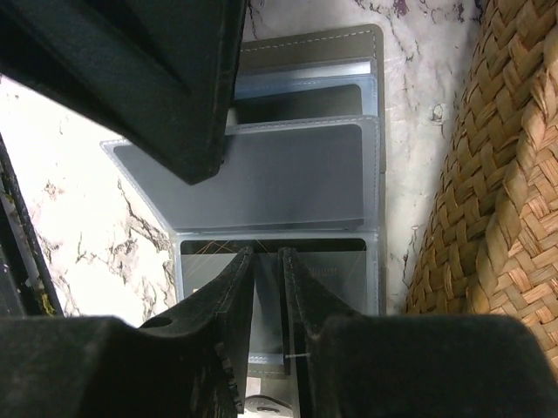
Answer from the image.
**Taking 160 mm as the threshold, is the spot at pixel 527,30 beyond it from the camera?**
No.

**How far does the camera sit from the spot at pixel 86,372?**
31 mm.

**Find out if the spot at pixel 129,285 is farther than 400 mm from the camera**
No.

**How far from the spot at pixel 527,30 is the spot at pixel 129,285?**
196 mm.

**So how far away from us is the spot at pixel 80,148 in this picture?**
173 mm.

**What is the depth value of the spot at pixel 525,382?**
29 mm.

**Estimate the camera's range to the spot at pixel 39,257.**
193 mm.

